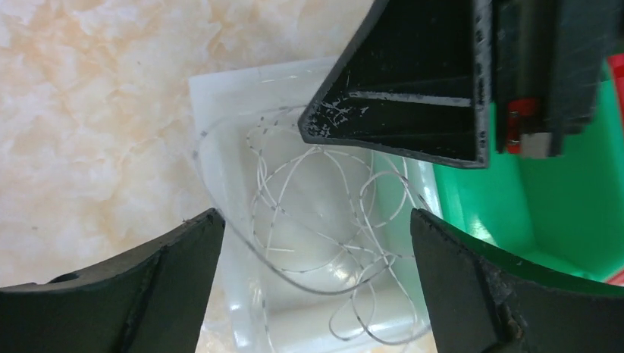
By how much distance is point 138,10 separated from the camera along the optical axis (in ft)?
0.800

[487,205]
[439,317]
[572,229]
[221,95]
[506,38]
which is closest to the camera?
[506,38]

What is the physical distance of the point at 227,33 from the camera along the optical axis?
249 mm

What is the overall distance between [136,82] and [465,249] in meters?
0.244

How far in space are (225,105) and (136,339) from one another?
0.403 feet

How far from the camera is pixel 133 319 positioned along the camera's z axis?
0.078 metres

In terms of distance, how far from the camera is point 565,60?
0.077m

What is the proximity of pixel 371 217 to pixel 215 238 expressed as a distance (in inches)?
5.42

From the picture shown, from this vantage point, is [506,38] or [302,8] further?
[302,8]

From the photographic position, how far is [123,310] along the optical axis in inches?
2.91

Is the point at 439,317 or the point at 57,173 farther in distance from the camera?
the point at 57,173

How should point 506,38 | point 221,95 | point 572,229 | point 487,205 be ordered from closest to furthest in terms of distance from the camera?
point 506,38 < point 221,95 < point 572,229 < point 487,205

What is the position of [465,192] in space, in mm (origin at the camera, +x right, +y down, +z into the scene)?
(122, 12, 259)

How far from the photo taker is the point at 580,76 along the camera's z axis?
77 millimetres

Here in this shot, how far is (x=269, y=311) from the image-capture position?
0.782 feet

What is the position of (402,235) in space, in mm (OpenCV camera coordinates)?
(56, 36, 203)

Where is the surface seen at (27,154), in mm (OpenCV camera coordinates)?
(-201, -15, 231)

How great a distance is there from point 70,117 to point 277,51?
6.19 inches

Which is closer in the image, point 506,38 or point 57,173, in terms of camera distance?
point 506,38

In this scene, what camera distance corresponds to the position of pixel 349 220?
24.8cm

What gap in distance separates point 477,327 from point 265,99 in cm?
14.6

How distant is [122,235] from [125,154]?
5.8 cm

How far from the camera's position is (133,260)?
0.288ft
